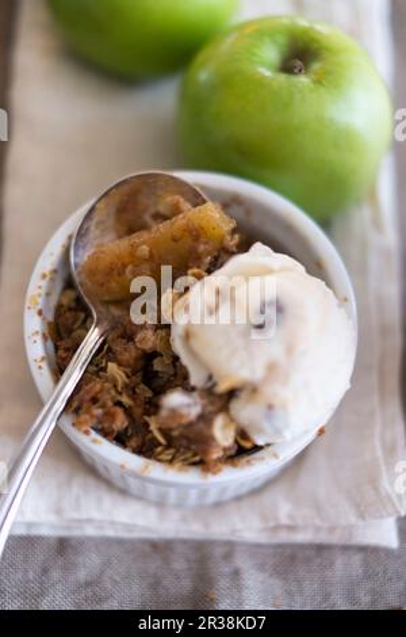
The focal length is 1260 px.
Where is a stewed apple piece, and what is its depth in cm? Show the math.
Position in the image: (157, 251)
Opposite edges: (84, 282), (233, 220)
Apparent span = sqrt((233 - 84)^2 + (282 - 220)^2) = 161 px
Actual span ≈ 4.9 cm
Distance = focal length * actual span / apparent span = 1260 * 4.9 / 161 = 38.3 cm
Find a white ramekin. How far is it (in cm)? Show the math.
Position in the image: (154, 473)
Opposite edges: (103, 476), (276, 194)
Apparent span = sqrt((276 - 103)^2 + (476 - 194)^2) = 331 px
Actual span ≈ 10.3 cm
Distance = focal length * actual span / apparent span = 1260 * 10.3 / 331 = 39.2 cm
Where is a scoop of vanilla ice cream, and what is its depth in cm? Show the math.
Position in the image: (267, 343)
Opposite edges: (213, 274), (326, 420)
Apparent span = sqrt((326 - 213)^2 + (420 - 274)^2) = 185 px
Actual span ≈ 5.1 cm
Distance = focal length * actual span / apparent span = 1260 * 5.1 / 185 = 34.7 cm
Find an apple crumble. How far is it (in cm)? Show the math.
Position in the image: (144, 353)
Opposite edges: (149, 220), (152, 458)
Apparent span = sqrt((152 - 149)^2 + (458 - 220)^2) = 238 px
Actual span ≈ 7.1 cm
Distance = focal length * actual span / apparent span = 1260 * 7.1 / 238 = 37.6 cm
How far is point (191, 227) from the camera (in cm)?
37.5
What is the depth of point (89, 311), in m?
0.394
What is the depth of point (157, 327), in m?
0.375
